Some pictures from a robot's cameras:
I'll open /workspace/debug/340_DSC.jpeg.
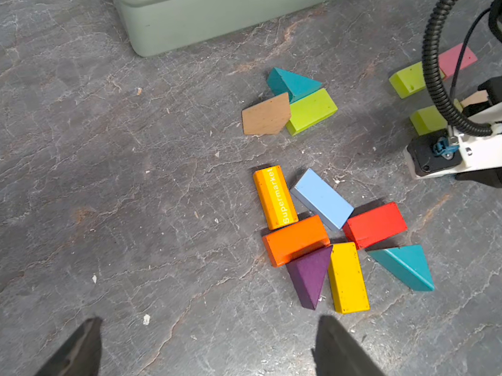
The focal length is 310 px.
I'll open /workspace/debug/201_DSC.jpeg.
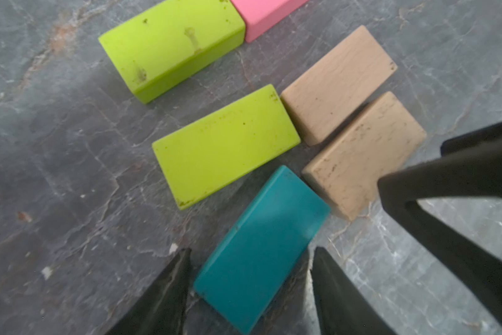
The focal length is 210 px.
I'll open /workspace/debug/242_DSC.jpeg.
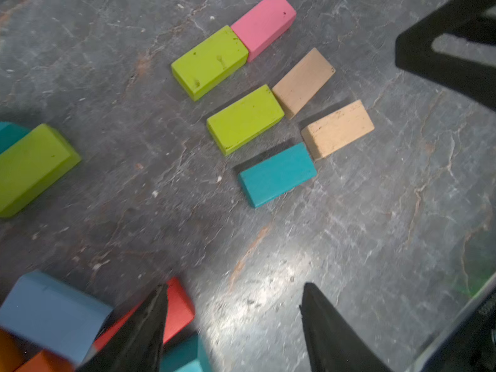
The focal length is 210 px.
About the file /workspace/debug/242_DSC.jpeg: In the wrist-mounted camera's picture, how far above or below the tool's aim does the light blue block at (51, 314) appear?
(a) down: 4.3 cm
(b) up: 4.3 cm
a

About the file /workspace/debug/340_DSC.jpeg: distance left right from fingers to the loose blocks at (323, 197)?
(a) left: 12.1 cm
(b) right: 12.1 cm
b

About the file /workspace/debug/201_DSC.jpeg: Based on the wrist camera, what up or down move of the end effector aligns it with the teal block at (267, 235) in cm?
Up: 1.6 cm

